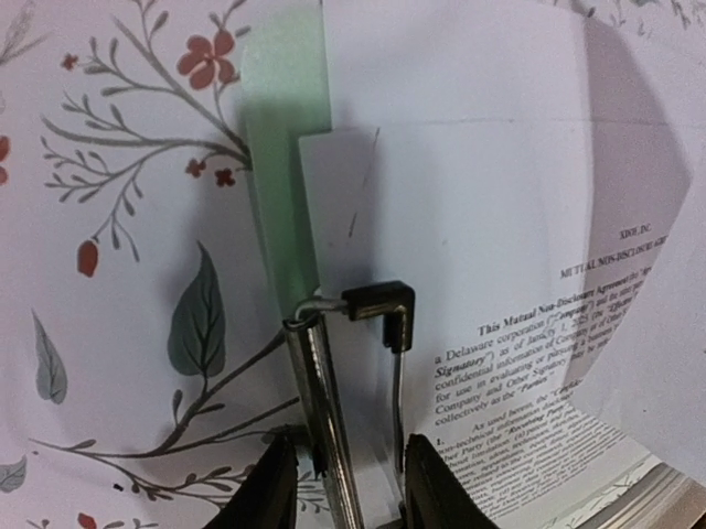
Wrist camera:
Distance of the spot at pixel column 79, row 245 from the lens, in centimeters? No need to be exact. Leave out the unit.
7
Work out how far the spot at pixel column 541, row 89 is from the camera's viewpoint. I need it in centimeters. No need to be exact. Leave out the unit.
8
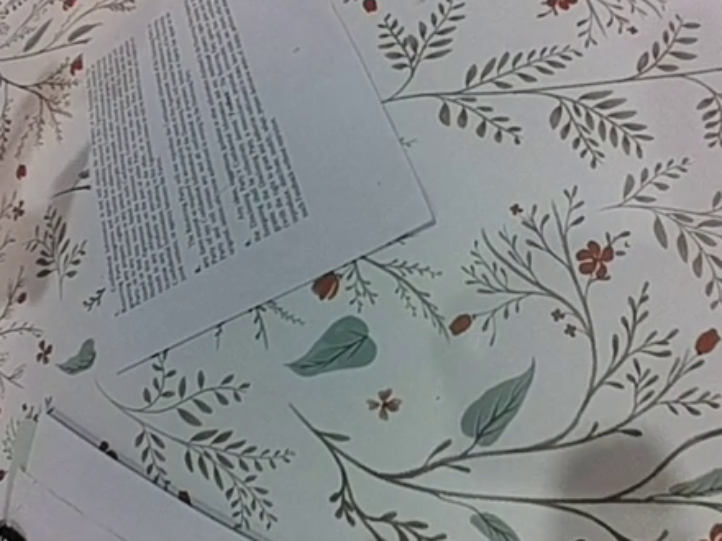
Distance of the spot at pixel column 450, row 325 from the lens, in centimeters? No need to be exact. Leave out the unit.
19
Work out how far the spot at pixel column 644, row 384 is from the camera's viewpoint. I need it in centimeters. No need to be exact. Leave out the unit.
16
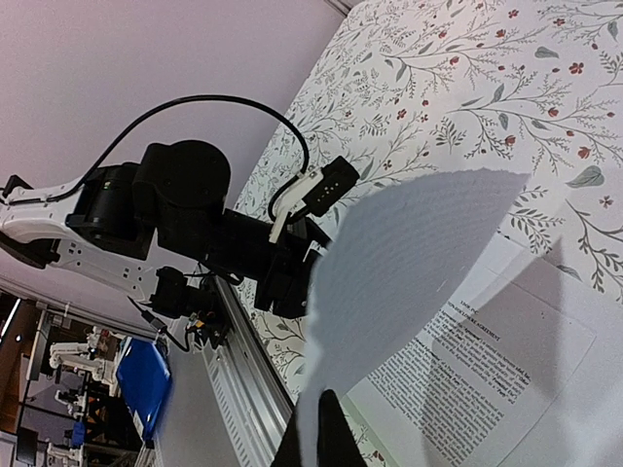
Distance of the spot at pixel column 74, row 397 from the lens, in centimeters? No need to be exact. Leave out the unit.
277
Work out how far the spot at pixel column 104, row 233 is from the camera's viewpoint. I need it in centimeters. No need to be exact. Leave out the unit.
25
